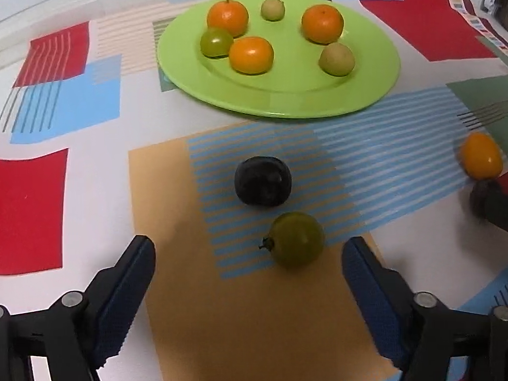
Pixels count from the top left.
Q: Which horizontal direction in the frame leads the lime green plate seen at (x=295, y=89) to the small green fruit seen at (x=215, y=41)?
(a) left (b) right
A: a
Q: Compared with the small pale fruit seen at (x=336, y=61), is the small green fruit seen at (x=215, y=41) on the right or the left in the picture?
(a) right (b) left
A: b
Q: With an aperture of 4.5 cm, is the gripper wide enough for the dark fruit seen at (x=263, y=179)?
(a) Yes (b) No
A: a
